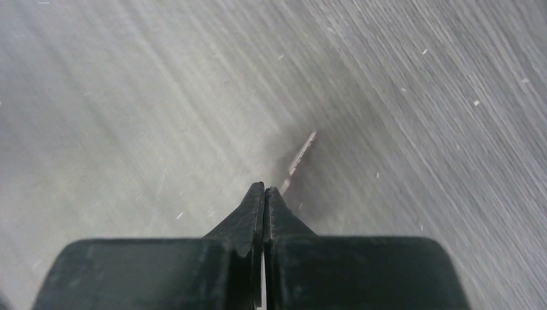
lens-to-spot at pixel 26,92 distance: 0.20 meters
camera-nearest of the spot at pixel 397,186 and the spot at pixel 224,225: the spot at pixel 224,225
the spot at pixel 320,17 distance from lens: 0.17 meters
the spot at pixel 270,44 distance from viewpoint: 0.18 meters
